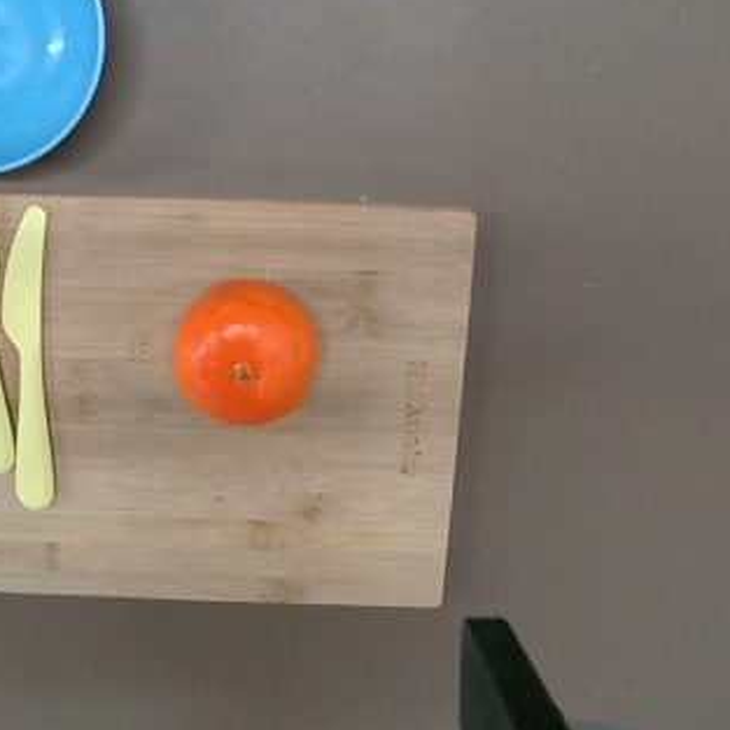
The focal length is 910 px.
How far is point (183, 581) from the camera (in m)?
0.536
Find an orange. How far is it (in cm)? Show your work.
Pixel: (250, 339)
Edges: (176, 353), (318, 353)
Span in pixels = 318 − 176 = 142 px
Real span ≈ 7.2 cm
Depth = focal length × real span ÷ span in pixels = 910 × 7.2 ÷ 142 = 46.1 cm
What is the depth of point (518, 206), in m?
0.495
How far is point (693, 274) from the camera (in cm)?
50.3
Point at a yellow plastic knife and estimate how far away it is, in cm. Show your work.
Pixel: (26, 257)
Edges: (22, 218), (31, 507)
Span in pixels = √((31 − 22)² + (507 − 218)²) = 289 px
Real span ≈ 16.7 cm
Depth = focal length × real span ÷ span in pixels = 910 × 16.7 ÷ 289 = 52.6 cm
